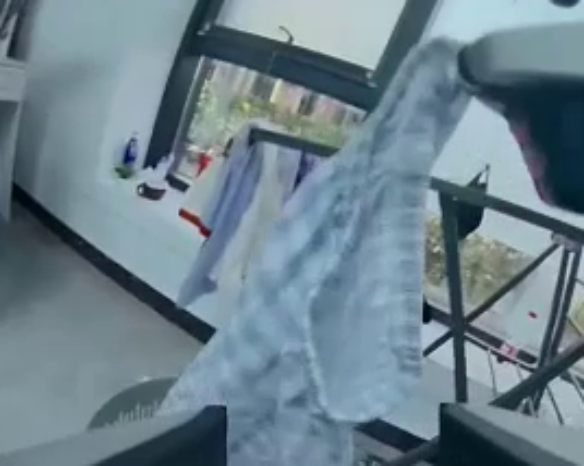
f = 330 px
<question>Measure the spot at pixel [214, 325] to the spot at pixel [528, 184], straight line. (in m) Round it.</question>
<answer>It comes to 1.25 metres.</answer>
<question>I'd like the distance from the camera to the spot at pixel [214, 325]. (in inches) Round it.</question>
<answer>46 inches or so.</answer>
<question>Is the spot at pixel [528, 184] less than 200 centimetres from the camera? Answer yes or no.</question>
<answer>yes</answer>
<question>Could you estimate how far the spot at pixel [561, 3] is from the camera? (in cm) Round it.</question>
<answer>Around 82 centimetres.</answer>
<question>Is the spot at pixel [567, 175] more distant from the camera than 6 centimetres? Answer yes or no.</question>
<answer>yes</answer>
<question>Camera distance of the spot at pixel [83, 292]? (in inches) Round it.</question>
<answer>Estimated at 48 inches.</answer>
